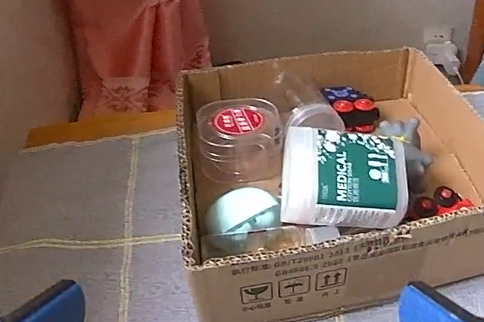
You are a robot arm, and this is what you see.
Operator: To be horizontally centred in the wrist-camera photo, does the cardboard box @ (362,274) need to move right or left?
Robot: Left
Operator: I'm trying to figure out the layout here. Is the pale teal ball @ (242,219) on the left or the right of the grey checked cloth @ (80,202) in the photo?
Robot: Right
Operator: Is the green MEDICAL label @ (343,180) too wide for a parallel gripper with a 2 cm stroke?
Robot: Yes
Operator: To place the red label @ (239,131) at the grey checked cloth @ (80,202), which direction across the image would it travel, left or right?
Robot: Left
